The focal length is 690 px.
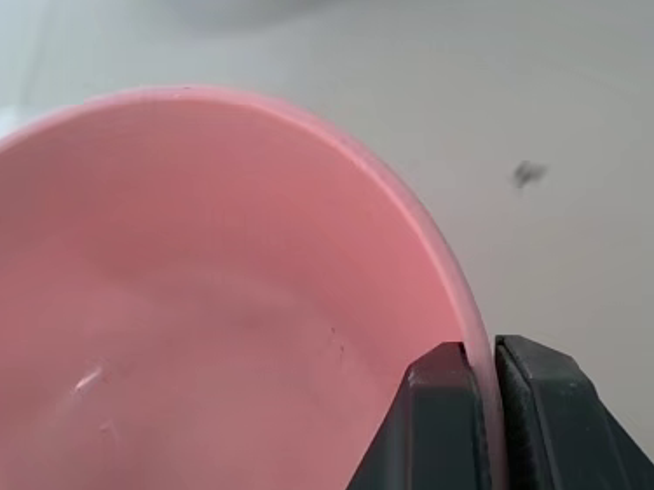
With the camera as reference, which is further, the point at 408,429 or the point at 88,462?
the point at 88,462

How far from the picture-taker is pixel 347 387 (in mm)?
135

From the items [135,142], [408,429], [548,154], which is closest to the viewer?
[408,429]

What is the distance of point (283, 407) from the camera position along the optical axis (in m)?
0.14

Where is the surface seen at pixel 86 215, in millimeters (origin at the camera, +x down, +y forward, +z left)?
(-6, 145, 47)

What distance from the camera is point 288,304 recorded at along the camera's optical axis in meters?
0.14

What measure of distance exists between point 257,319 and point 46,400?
0.171 feet

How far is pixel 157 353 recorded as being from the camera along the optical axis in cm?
15.4

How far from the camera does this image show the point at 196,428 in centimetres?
14.8

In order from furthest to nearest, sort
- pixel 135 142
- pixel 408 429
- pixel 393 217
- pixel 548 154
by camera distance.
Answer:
pixel 548 154, pixel 135 142, pixel 393 217, pixel 408 429

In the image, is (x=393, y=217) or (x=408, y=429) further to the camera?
(x=393, y=217)

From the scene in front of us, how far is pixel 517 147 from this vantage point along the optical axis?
20.3 centimetres

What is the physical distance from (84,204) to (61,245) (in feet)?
0.04

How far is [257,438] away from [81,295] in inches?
1.94

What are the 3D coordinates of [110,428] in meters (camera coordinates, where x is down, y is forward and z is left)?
(0.040, 0.155, 0.047)

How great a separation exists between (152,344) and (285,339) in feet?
0.10

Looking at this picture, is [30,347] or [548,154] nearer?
[30,347]

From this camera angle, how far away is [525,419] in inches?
2.79

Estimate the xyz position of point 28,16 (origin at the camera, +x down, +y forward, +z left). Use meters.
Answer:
(-0.110, 0.363, 0.143)

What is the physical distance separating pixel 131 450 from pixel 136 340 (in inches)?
0.94

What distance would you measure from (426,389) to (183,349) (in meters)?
0.09

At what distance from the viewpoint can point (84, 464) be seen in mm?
154

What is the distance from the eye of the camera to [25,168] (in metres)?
0.14
